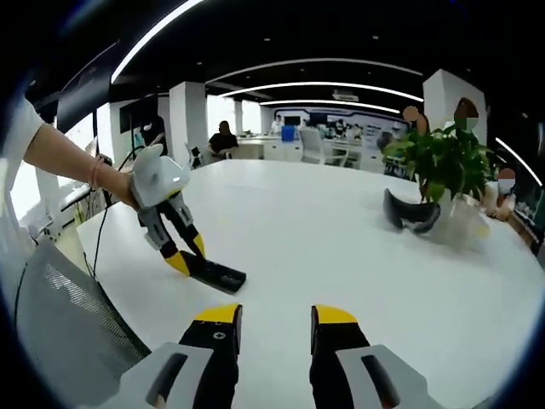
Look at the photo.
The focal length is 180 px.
The distance between the lens and the bench near (x=341, y=247) is 33.8 cm.
The z-distance from the camera to the spot at (x=182, y=215) is 27.2 cm.
The depth gap between the remote control near (x=213, y=273) and the farther spot at (x=264, y=119) is 455.3 cm.
From the viewpoint of this photo, the spot at (x=359, y=103) is 415.9 cm away.
Between the spot at (x=182, y=324) and the spot at (x=306, y=169), the one that lies farther from the camera is the spot at (x=306, y=169).
